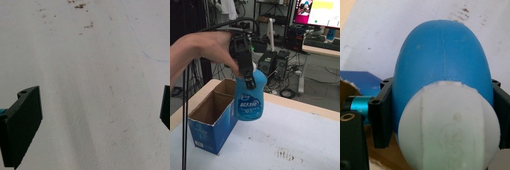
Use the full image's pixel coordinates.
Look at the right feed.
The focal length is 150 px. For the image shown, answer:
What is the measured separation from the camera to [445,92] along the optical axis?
0.062m

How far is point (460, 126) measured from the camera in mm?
52

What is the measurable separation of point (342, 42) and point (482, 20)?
1.224ft

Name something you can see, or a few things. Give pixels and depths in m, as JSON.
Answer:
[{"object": "bottle", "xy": [441, 59], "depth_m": 0.079}]

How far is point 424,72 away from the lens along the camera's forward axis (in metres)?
0.078

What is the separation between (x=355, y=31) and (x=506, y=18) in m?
0.389

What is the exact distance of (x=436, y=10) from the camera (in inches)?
15.26

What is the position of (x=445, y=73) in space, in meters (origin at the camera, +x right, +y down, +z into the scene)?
(0.010, -0.006, 0.076)

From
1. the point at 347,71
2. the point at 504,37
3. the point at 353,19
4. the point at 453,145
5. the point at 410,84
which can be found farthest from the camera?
the point at 353,19

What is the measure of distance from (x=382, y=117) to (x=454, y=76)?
1.66 inches

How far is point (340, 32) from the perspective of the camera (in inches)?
16.28

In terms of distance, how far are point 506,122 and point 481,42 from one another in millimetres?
346

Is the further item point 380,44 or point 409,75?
point 380,44

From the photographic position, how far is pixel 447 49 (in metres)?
0.082

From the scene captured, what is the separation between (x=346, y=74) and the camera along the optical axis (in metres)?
0.292

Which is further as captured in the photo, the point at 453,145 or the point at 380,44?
the point at 380,44

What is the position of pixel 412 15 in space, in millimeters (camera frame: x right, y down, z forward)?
(-32, -179, 393)

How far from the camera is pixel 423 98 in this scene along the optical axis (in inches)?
2.38
